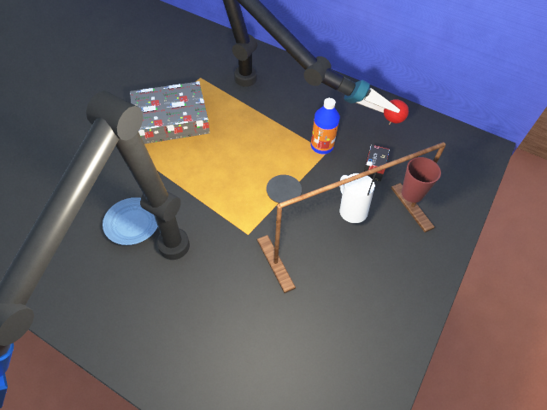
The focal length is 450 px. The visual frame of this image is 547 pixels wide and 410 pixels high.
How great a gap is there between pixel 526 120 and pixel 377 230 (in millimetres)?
569

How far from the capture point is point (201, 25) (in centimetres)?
167.5

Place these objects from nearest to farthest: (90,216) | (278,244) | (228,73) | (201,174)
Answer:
(278,244)
(90,216)
(201,174)
(228,73)

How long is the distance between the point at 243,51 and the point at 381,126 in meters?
0.485

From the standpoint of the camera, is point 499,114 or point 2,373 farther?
point 499,114

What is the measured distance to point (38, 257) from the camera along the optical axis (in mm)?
652

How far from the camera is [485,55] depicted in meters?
1.241

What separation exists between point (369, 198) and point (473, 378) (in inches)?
48.45

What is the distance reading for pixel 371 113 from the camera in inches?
56.72

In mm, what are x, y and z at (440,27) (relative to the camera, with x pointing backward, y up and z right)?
(-1252, 490, 462)

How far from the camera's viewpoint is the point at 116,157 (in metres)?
1.308

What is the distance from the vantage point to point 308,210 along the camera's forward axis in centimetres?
122.4

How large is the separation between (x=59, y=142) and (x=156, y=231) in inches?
17.52

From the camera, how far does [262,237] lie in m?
1.160

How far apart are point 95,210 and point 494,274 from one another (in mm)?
1806

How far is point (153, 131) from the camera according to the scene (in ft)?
4.278

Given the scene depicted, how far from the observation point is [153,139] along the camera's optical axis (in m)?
1.332

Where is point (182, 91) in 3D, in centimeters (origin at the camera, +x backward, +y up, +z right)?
(-138.1, 34.5, -27.8)

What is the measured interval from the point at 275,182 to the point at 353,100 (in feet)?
1.042

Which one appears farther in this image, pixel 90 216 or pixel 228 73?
pixel 228 73

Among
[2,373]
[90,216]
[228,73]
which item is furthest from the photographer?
[228,73]

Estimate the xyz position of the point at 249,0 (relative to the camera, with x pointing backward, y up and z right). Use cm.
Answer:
(-123.2, 55.7, -6.6)
